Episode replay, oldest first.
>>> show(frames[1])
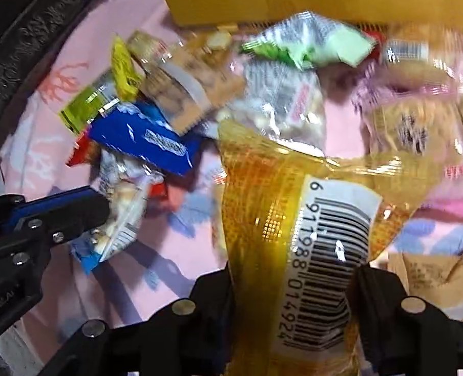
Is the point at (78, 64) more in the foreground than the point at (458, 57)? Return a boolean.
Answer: False
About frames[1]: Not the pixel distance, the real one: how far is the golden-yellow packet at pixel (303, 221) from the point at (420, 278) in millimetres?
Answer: Roughly 108 mm.
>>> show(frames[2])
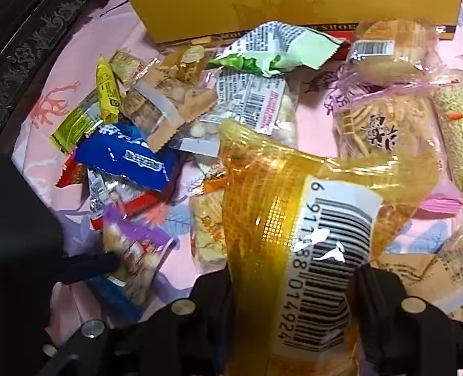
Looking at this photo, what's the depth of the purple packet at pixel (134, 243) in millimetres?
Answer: Roughly 228 mm.
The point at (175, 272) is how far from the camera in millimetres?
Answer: Roughly 228 mm.
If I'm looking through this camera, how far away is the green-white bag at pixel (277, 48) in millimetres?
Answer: Roughly 214 mm.
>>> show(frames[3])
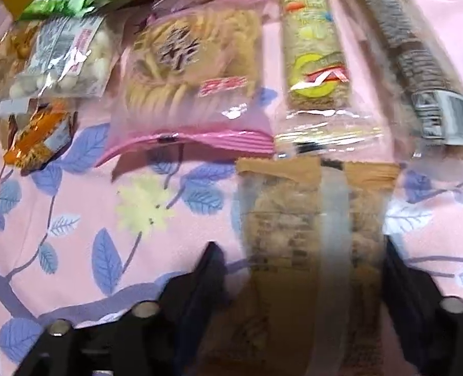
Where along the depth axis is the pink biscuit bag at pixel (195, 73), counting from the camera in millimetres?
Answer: Roughly 136 mm.
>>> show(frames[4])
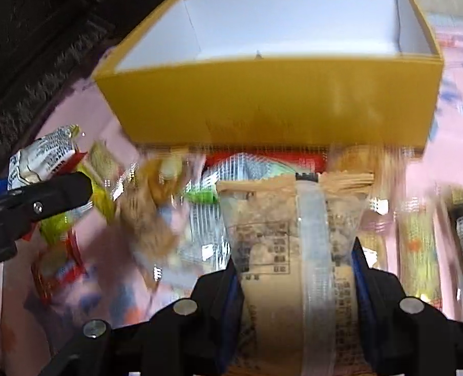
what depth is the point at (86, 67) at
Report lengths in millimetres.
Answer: Roughly 574 mm.
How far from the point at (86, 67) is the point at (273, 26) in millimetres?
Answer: Roughly 400 mm.
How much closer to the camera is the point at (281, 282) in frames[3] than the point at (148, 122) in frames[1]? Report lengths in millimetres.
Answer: 127 mm.
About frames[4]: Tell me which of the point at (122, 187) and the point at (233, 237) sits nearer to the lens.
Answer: The point at (233, 237).
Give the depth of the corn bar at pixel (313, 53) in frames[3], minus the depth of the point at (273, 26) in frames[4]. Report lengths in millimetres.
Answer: -286 mm.
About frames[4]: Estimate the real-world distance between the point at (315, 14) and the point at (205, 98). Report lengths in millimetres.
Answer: Roughly 237 mm.
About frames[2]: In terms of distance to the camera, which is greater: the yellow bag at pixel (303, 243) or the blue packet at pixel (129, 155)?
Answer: The blue packet.
